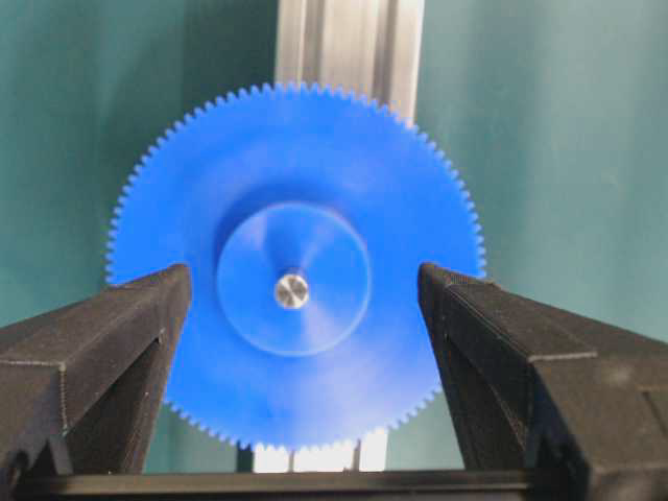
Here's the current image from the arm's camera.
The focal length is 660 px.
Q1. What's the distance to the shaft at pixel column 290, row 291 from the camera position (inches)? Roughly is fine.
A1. 9

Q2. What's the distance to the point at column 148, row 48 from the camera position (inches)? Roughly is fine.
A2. 12

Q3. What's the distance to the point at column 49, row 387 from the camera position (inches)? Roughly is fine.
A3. 4

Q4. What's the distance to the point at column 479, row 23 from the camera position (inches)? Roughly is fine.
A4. 12

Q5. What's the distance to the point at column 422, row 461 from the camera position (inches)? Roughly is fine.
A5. 13

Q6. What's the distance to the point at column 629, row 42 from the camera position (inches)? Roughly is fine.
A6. 12

